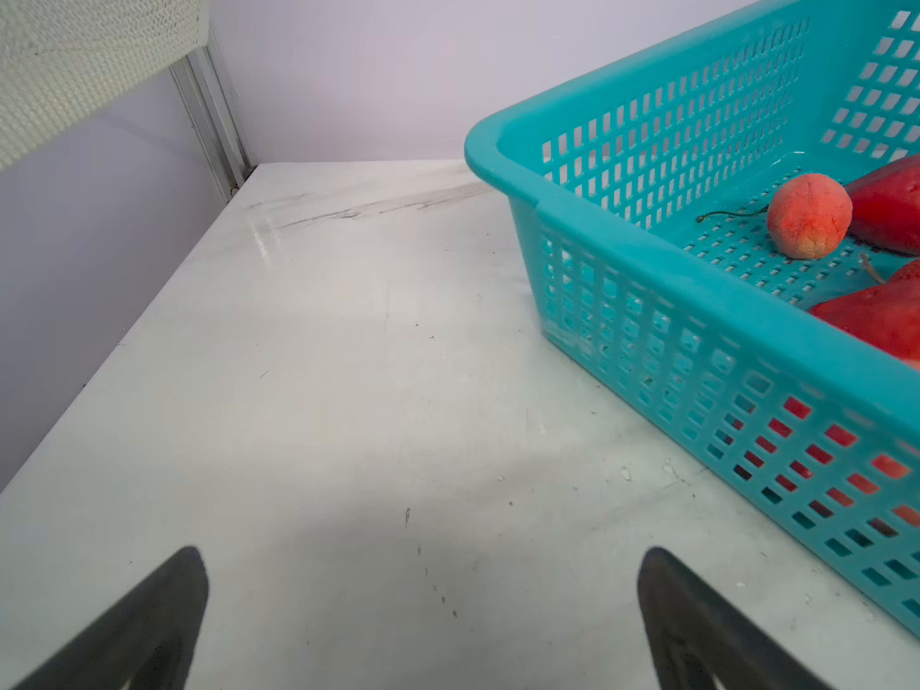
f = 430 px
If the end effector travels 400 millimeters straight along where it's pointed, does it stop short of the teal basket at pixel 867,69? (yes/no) No.
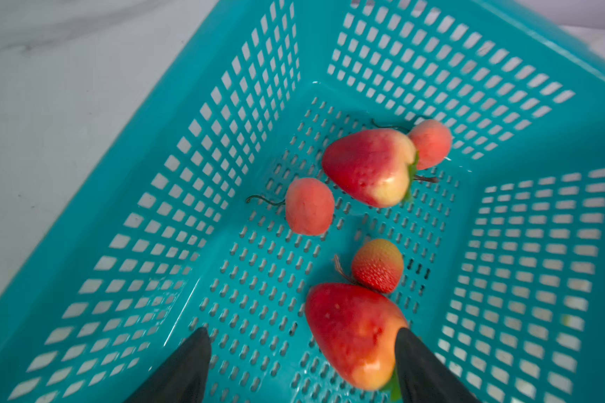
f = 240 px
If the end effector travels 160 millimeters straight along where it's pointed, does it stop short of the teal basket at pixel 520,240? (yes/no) No.
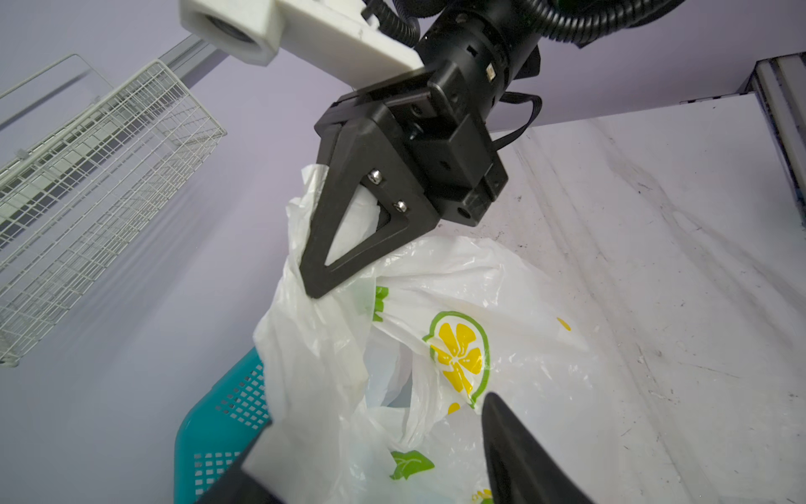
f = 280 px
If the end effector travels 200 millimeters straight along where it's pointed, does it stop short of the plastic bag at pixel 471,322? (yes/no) No.
